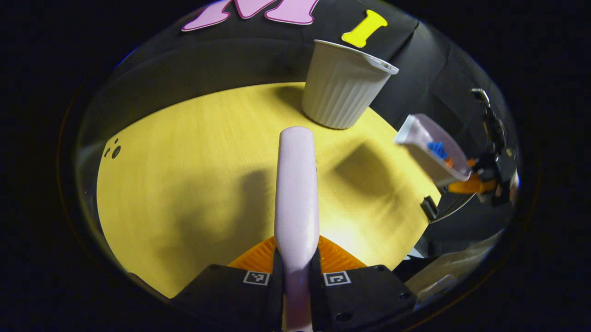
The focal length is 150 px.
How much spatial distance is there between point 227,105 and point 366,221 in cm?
44.0

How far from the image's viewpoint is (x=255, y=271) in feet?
0.238

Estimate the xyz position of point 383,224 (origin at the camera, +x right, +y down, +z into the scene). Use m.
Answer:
(0.176, 0.127, 0.236)

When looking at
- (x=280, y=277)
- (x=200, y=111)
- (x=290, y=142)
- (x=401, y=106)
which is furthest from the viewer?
(x=401, y=106)

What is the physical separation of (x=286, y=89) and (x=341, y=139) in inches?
10.61

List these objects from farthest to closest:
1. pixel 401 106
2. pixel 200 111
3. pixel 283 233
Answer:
1. pixel 401 106
2. pixel 200 111
3. pixel 283 233

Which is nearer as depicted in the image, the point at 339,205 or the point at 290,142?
the point at 290,142

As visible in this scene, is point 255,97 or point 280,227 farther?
point 255,97

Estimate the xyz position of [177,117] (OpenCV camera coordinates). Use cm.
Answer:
(-30.4, -15.0, 27.0)

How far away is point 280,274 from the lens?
0.073 meters

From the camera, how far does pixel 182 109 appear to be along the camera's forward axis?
0.939 ft

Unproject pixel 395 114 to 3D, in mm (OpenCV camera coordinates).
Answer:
(389, -239, 440)

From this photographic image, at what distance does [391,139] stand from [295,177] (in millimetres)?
426

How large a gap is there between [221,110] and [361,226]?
16.60 inches

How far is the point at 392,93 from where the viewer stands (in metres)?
0.359

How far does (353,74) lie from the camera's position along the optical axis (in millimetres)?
194

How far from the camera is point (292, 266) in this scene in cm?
8.9

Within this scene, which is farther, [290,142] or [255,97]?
[255,97]

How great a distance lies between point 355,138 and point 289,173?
0.290m

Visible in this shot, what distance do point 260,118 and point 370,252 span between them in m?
0.391

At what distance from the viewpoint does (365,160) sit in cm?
31.5

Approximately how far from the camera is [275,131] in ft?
1.005

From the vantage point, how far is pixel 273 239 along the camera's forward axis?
0.389 feet
